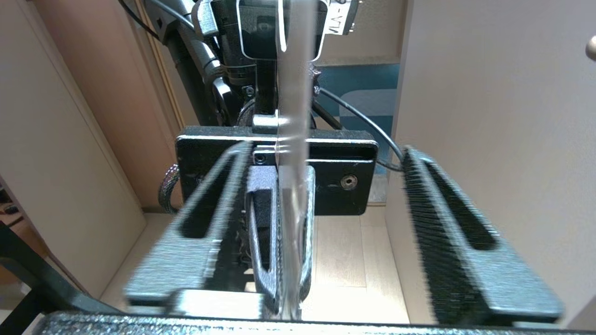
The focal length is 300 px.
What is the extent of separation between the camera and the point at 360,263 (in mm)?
1149

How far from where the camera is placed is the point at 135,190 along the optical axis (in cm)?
138.2

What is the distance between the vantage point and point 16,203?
907 mm

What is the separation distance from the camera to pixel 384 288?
1.08 metres

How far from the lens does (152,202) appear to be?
1.43m

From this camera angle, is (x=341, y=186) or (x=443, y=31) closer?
(x=341, y=186)

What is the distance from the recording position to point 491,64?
1.638 ft

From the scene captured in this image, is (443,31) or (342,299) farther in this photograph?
(342,299)

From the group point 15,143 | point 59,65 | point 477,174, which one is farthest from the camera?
point 59,65

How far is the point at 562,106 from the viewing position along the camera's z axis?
1.153ft

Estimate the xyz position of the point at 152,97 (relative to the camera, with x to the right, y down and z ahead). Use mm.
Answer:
(-554, -276, 1143)

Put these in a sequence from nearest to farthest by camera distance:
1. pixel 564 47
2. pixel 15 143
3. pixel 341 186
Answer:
pixel 341 186 → pixel 564 47 → pixel 15 143

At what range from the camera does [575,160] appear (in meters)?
0.34

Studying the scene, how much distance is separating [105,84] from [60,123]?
0.21m

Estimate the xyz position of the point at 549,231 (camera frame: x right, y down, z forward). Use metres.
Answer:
(0.320, 0.078, 0.380)

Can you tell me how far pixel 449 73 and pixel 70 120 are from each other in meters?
1.26

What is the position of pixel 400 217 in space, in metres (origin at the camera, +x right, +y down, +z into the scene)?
(0.361, 0.169, 1.064)

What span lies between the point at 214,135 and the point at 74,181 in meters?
1.21

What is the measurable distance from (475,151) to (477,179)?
0.05 m

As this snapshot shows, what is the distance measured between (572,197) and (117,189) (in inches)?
56.32

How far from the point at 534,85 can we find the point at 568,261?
0.23 m

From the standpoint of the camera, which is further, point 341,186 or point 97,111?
point 97,111

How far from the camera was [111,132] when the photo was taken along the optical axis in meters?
1.24
